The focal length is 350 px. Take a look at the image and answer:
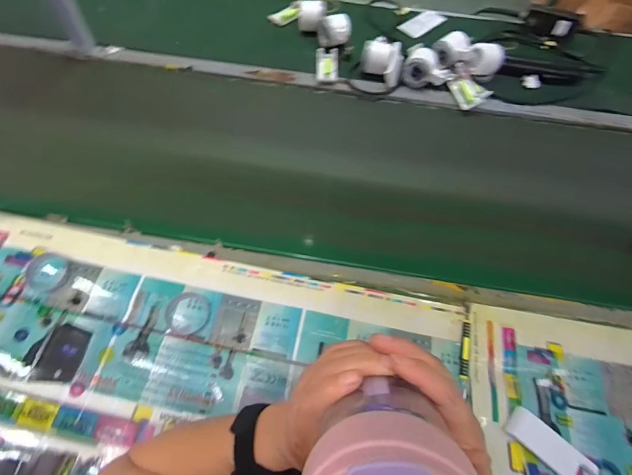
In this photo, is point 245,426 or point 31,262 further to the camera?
point 31,262

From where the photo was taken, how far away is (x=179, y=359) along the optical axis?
459 millimetres

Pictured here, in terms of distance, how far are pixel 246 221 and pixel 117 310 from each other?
370 millimetres

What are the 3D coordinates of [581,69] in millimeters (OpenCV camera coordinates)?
(564, -356, 783)

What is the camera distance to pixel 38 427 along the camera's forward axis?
40.6cm

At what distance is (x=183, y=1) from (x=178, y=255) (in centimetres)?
68.9

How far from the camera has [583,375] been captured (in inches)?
19.29

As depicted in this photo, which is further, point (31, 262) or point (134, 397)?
point (31, 262)

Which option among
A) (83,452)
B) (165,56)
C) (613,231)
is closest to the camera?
(83,452)

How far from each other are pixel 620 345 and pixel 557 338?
0.080m

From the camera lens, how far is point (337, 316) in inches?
19.65

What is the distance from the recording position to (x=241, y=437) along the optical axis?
0.309m

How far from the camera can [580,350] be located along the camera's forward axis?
0.504 meters

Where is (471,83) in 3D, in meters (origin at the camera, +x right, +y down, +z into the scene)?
(0.321, -0.317, 0.753)

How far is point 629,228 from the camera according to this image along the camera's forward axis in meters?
0.917

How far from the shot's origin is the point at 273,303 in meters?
0.506

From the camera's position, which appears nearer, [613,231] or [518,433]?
[518,433]

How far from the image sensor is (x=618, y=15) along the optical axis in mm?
1900

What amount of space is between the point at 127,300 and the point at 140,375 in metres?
0.112

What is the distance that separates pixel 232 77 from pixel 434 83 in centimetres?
42.8

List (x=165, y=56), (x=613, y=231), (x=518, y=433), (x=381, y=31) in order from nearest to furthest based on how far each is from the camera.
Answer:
1. (x=518, y=433)
2. (x=165, y=56)
3. (x=381, y=31)
4. (x=613, y=231)

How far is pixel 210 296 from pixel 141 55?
61.1 cm

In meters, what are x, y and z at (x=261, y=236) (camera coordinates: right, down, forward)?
(-0.126, -0.002, 0.809)
